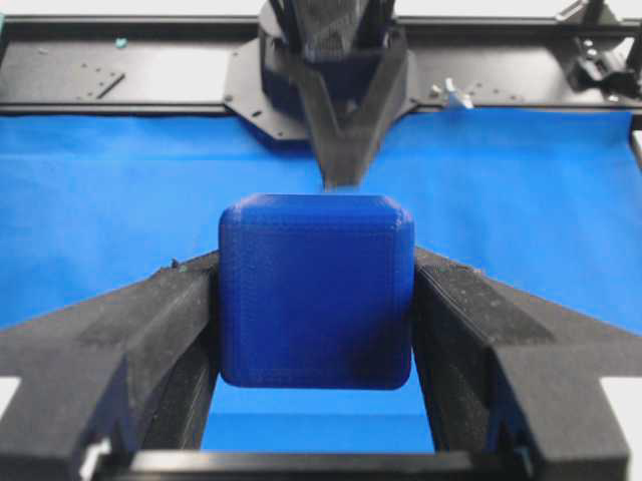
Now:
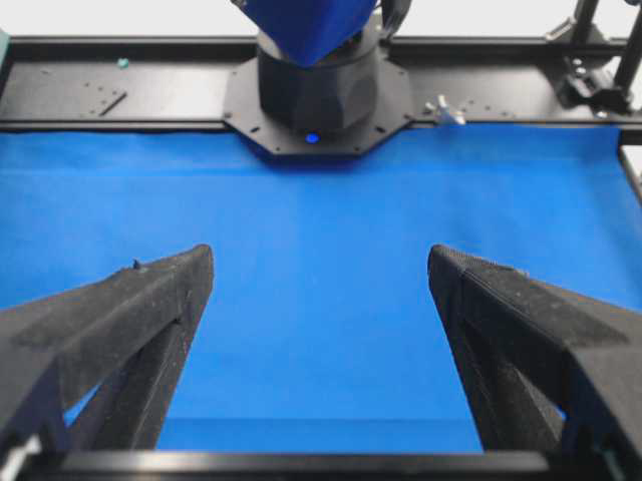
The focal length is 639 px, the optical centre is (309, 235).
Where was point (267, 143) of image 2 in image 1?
[269, 128]
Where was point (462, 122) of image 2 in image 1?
[470, 106]
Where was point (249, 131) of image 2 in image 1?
[250, 115]
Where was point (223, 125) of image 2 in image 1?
[224, 109]
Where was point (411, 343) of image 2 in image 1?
hidden
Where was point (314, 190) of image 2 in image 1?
[318, 177]
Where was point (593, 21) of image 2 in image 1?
[604, 1]
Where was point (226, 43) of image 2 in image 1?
[227, 23]
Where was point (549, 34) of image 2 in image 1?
[559, 14]
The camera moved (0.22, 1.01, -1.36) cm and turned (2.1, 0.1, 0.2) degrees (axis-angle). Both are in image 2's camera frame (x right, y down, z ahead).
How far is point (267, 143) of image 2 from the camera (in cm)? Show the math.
Same point in image 1: (269, 128)
Lens distortion: small
Without the rotation = (269, 128) rotated by (-2.1, -0.1, -0.2) degrees = (268, 152)
Disparity in y = 152 - 143 = 9 px, too small to triangulate
Depth by eye ≈ 63.5 cm
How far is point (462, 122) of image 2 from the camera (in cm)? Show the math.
Same point in image 1: (470, 106)
Lens distortion: small
Without the rotation = (470, 106) rotated by (-2.1, -0.1, -0.2) degrees = (467, 130)
Disparity in y = 130 - 122 = 8 px, too small to triangulate
Depth by eye ≈ 65.5 cm
